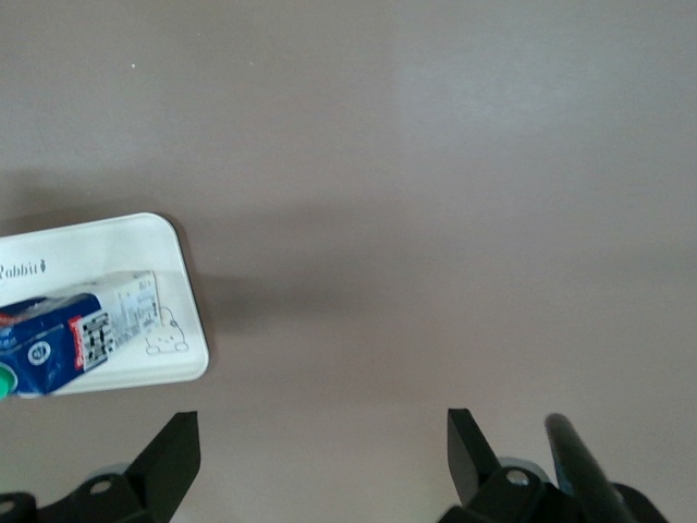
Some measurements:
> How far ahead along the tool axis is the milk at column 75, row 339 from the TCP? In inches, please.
Around 8.6 inches forward.
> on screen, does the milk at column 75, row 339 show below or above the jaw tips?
In the frame, the milk at column 75, row 339 is above the jaw tips.
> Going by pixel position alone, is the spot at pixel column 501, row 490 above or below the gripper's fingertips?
In the shot, the spot at pixel column 501, row 490 is below the gripper's fingertips.
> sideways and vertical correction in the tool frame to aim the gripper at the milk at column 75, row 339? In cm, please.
It's 24.0 centimetres to the left and 3.5 centimetres down.
